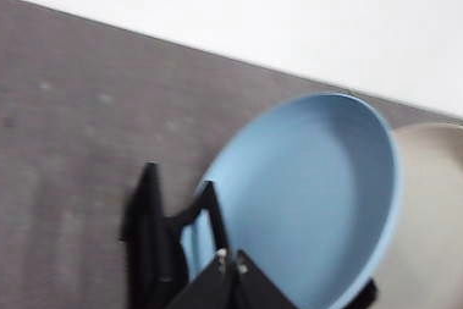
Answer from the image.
I want to know how far the blue plate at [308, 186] is from the camera. Use a full sentence.
Seen from the camera, the blue plate lies at a depth of 43.7 centimetres.
Checking alignment with the blue plate: does the arm go left or right? Use a full sentence.
With the gripper as reference, the blue plate sits to the right.
